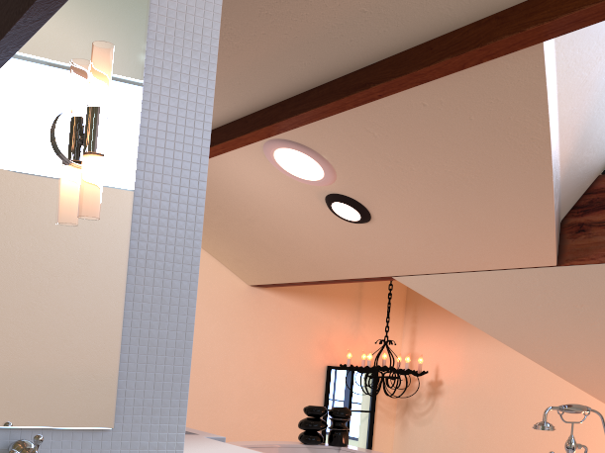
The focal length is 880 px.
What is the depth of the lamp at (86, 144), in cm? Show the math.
Endpoints: (93, 43), (77, 224)
True size ≈ 34.7 cm
Size in the image = √((93 − 77)² + (224 − 43)²) = 182 px
Distance from the camera = focal length × true size / size in the image = 880 × 34.7 / 182 = 167.8 cm
